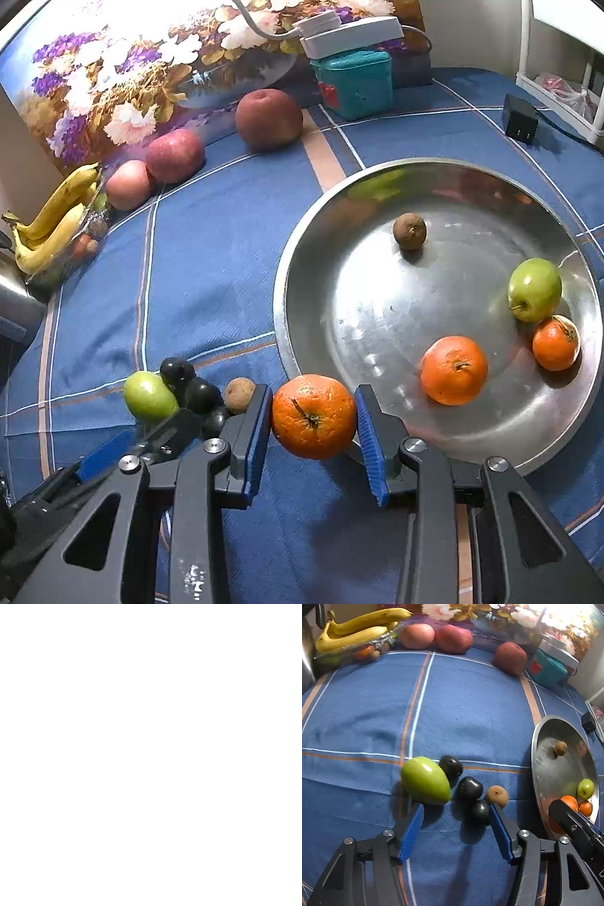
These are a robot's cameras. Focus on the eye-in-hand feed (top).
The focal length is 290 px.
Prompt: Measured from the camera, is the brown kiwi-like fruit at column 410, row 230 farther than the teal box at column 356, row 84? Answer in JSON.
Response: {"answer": false}

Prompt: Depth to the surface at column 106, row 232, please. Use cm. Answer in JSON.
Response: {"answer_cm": 32.7}

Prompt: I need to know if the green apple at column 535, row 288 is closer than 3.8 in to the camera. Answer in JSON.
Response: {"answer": false}

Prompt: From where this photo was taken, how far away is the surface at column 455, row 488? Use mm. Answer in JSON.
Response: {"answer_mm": 59}

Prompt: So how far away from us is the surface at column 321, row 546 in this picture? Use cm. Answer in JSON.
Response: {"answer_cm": 13.0}

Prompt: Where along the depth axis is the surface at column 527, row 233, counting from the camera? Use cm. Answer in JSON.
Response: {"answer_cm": 17.2}

